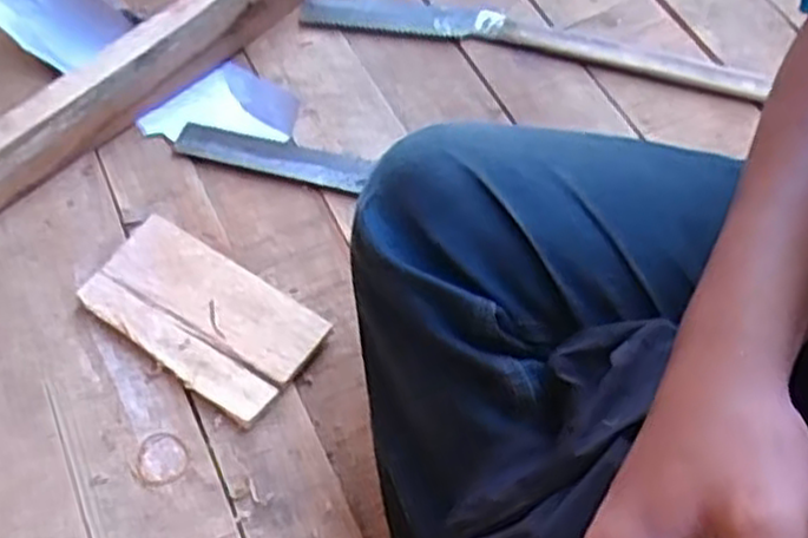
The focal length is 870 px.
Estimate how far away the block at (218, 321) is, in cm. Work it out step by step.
Endpoints: (111, 255), (292, 380)
True span ≈ 16.7 cm
Span in pixels = √((292 - 111)² + (380 - 255)²) = 220 px
Distance from the camera = focal length × true span / span in pixels = 870 × 16.7 / 220 = 66.0 cm
